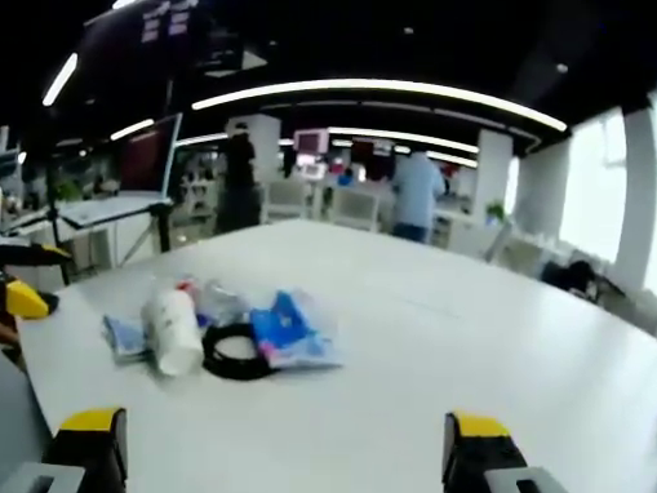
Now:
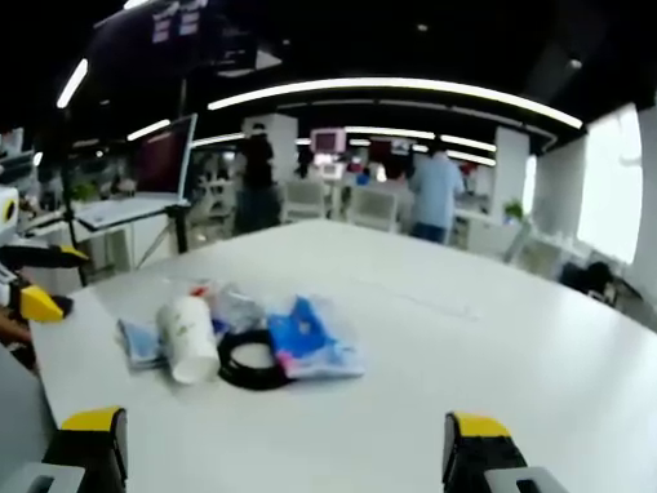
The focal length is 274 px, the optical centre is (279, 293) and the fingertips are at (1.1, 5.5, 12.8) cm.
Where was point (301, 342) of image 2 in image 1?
[282, 334]
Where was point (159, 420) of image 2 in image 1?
[149, 413]
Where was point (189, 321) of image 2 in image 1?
[174, 315]
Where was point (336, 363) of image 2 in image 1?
[317, 353]
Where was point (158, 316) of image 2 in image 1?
[143, 311]
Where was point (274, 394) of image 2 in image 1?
[258, 384]
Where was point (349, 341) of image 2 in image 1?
[329, 333]
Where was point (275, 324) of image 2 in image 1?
[257, 318]
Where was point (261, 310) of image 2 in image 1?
[244, 304]
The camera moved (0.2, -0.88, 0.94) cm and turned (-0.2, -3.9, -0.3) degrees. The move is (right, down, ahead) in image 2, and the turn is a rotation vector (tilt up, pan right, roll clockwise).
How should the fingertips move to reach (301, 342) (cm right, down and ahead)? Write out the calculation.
Same point in image 1: (282, 334)
Lens distortion: small
Without the rotation = (282, 334) rotated by (0.2, 3.9, 0.3) degrees = (300, 333)
Parallax in y = 333 − 342 = -9 px, too small to triangulate
Estimated depth ≈ 33.2 cm
Right of the camera = (x − centre x) × depth ÷ focal length = (301 − 279) × 33.2 ÷ 274 = 2.7 cm
Down from the camera = (y − centre y) × depth ÷ focal length = (342 − 293) × 33.2 ÷ 274 = 5.9 cm
From the fingertips = (right, down, depth) − fingertips = (2.7, 5.9, 33.2) − (1.1, 5.5, 12.8) = (1.6, 0.4, 20.4) cm
Would the fingertips close on that exact spot? no
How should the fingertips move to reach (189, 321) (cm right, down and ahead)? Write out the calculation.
Same point in image 1: (174, 315)
Lens distortion: small
Without the rotation = (174, 315) rotated by (0.2, 3.9, 0.3) degrees = (195, 313)
Parallax in y = 313 − 321 = -8 px, too small to triangulate
Estimated depth ≈ 29.1 cm
Right of the camera ≈ -10.1 cm
Down from the camera ≈ 3.1 cm
From the fingertips = (right, down, depth) − fingertips = (-10.1, 3.1, 29.1) − (1.1, 5.5, 12.8) = (-11.2, -2.4, 16.3) cm
Would the fingertips close on that exact spot? no
